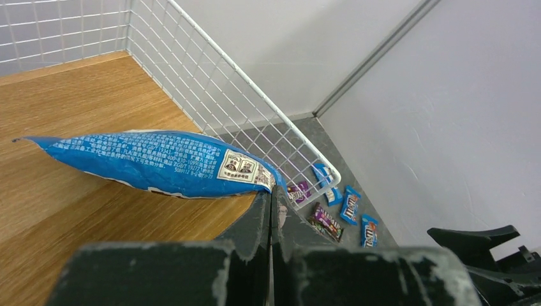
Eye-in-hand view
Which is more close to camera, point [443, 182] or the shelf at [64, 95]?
shelf at [64, 95]

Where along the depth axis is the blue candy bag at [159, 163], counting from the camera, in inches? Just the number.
5.0

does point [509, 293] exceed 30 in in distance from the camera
nope

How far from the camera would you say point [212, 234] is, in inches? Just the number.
7.2

